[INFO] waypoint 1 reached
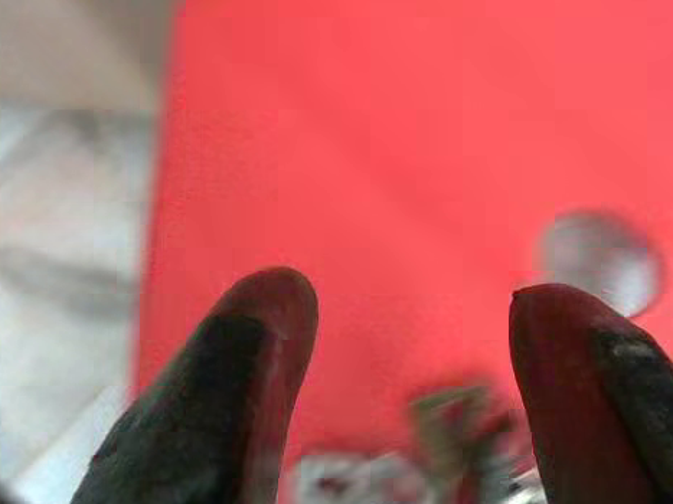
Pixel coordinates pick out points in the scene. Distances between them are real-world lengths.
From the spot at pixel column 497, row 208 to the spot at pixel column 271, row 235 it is 6.4 cm.
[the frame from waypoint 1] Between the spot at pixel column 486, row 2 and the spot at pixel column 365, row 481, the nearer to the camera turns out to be the spot at pixel column 365, row 481.
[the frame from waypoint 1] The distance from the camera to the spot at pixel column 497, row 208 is 15.9 cm.
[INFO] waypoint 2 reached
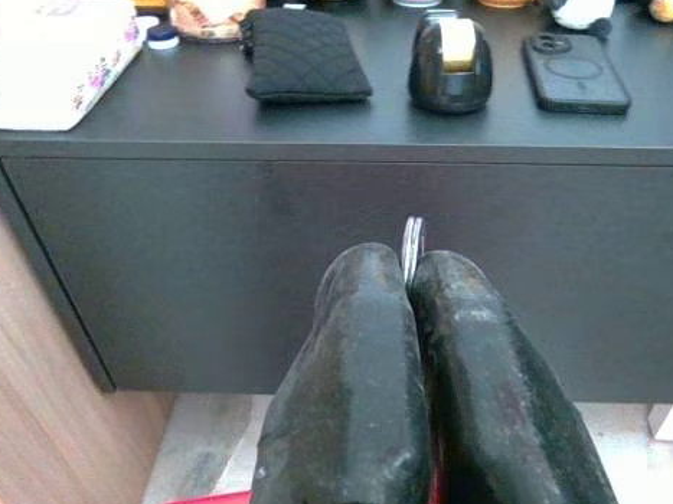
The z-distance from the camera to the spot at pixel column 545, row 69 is 53.7 cm.
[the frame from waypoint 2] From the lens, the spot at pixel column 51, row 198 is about 52.6 cm away.
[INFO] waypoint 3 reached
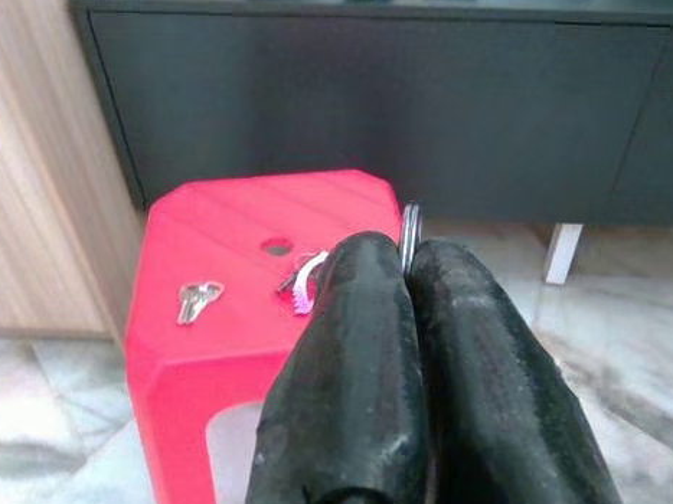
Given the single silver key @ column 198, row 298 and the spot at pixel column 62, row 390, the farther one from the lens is the spot at pixel column 62, row 390.
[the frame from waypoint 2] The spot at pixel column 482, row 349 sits 6.4 cm from the camera.
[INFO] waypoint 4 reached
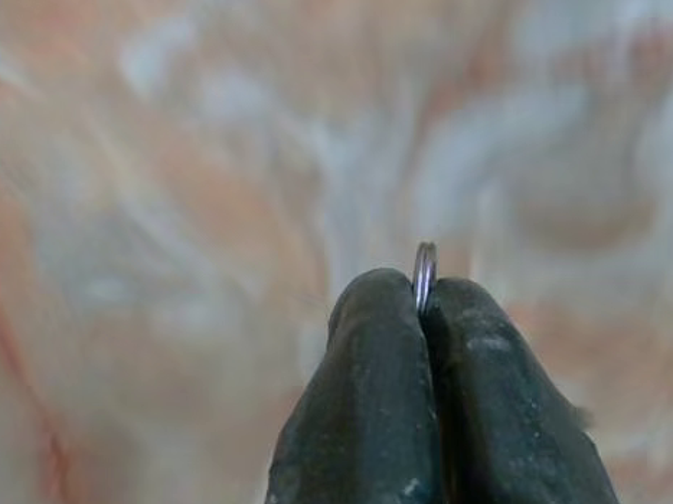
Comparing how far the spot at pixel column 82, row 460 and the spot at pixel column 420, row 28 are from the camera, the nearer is the spot at pixel column 420, row 28.
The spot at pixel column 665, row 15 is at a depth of 18.1 cm.
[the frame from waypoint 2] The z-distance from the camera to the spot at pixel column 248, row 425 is 94.7 cm.
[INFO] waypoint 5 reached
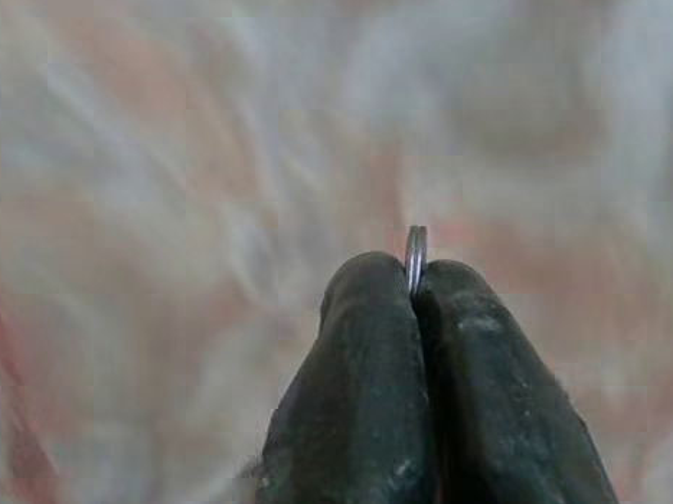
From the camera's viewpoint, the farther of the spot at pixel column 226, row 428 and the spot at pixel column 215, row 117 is the spot at pixel column 226, row 428.
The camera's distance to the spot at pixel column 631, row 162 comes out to 22.0 cm.
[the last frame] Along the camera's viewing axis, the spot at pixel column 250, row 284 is 22.8 cm out.
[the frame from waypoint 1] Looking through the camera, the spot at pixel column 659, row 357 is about 6.6 cm away.
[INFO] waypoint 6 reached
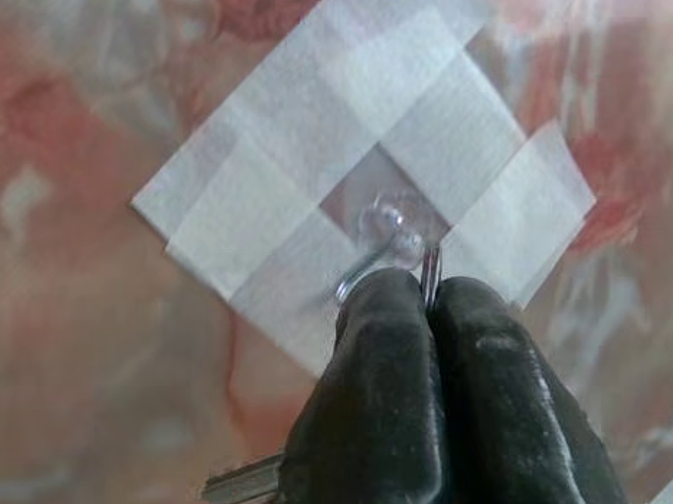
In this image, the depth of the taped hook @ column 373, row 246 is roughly 16.3 cm.
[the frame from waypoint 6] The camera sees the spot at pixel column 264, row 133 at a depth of 14.7 cm.
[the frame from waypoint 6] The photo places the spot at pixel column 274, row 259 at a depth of 15.5 cm.
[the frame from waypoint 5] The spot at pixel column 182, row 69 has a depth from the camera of 17.6 cm.
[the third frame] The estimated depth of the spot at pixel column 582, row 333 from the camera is 107.7 cm.
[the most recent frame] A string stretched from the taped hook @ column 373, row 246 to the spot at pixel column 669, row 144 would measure 11.2 cm.
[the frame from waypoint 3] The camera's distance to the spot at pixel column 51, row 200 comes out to 81.3 cm.
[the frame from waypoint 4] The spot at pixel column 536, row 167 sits 20.2 cm from the camera.
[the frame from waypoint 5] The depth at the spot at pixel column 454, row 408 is 6.1 cm.
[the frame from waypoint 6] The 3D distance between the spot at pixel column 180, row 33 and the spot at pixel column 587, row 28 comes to 11.6 cm.
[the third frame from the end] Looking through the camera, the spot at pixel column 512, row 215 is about 21.1 cm away.
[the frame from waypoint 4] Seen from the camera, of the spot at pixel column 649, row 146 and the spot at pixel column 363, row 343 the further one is the spot at pixel column 649, row 146.
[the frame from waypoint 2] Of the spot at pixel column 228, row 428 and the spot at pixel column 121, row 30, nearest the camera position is the spot at pixel column 121, row 30.
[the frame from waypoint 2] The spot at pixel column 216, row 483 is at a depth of 87.7 cm.
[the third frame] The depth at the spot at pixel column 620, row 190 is 91.9 cm.
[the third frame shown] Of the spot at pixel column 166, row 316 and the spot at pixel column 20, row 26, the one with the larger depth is the spot at pixel column 20, row 26.
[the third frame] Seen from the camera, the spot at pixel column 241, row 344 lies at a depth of 49.4 cm.
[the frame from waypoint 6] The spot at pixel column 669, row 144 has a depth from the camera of 19.2 cm.
